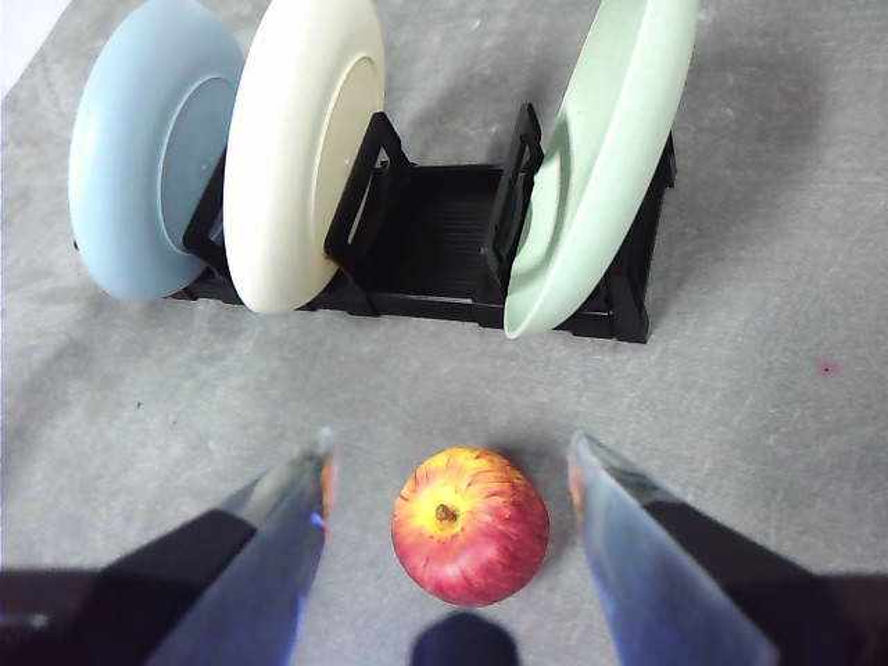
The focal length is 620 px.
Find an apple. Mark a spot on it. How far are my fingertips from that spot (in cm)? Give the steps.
Where the fingertips would meet: at (454, 451), depth ≈ 13.4 cm
Apple: at (469, 526), depth ≈ 27.4 cm
Forward = object depth - fingertip depth = 27.4 - 13.4 = 14.0 cm
Right of the fingertips ≈ 0.7 cm
Down from the fingertips ≈ 6.0 cm
Straight-line distance = sqrt(forward^2 + right^2 + down^2) = sqrt(14.0^2 + 0.7^2 + 6.0^2) = 15.2 cm
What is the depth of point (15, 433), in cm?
51.2
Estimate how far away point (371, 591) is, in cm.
34.7
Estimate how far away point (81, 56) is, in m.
0.775
